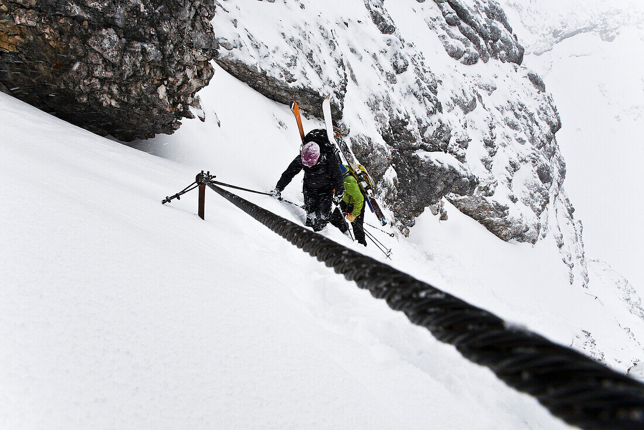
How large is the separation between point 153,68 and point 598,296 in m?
39.5

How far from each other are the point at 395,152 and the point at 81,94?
558 inches

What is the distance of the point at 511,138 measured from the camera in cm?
2805

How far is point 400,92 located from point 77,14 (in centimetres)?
1530

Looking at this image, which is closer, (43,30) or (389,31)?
(43,30)

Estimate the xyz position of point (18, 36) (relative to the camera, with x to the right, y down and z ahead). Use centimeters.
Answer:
(-432, -254, 449)

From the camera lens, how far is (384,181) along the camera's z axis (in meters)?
15.0

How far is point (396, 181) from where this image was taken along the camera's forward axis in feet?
52.7

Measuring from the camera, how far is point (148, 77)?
5523mm

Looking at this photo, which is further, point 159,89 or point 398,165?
point 398,165

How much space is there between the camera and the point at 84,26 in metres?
4.71

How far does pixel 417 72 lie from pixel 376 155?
27.1 ft

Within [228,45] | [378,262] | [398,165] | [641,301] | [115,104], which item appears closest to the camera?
[378,262]

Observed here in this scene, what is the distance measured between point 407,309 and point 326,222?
5492mm

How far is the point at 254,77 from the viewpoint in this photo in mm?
10984

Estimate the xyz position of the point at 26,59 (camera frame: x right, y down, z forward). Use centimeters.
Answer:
(-439, -230, 468)

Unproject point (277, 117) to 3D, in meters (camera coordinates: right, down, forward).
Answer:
(-1.54, -3.39, 10.97)

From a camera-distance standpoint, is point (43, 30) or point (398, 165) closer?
point (43, 30)

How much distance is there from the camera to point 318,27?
42.6 feet

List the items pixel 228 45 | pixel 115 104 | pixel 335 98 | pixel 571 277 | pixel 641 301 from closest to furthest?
pixel 115 104 → pixel 228 45 → pixel 335 98 → pixel 571 277 → pixel 641 301

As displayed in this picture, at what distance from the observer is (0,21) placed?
4.34 m

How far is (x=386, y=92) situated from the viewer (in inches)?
632

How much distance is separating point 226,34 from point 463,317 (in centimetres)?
1193
